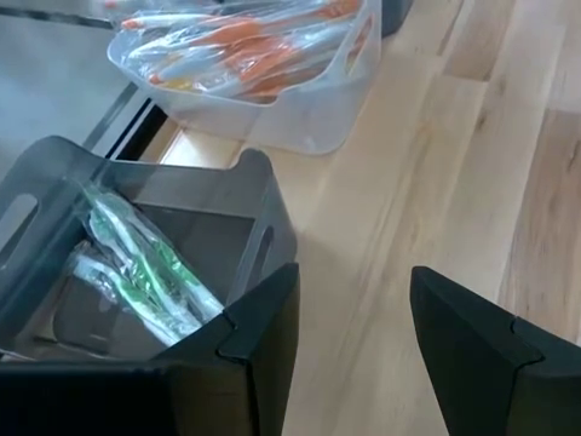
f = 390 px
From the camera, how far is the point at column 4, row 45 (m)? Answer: 2.355 m
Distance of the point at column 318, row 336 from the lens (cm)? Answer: 24.5 cm
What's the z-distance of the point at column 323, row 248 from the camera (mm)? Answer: 273 mm
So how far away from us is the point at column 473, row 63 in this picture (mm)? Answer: 312 mm
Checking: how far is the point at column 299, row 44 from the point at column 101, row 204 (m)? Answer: 0.194 m
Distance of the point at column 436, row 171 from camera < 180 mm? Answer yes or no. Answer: No
